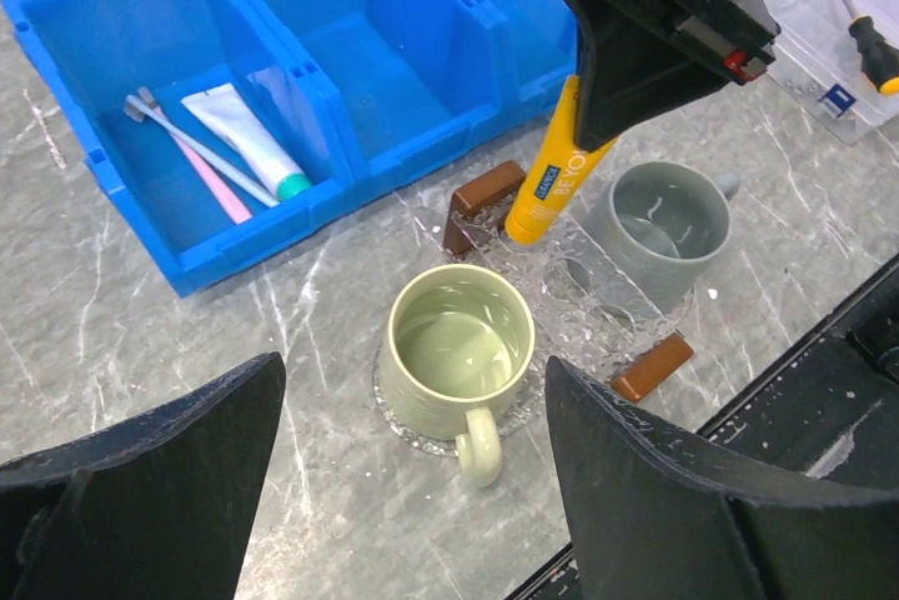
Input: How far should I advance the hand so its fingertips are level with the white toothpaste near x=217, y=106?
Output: That'd be 0.353m.
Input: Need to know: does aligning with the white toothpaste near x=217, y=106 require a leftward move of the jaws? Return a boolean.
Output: True
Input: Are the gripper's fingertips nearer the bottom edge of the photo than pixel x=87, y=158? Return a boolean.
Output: True.
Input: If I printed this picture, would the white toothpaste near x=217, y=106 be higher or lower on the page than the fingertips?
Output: In the picture, the white toothpaste near x=217, y=106 appears higher than the fingertips.
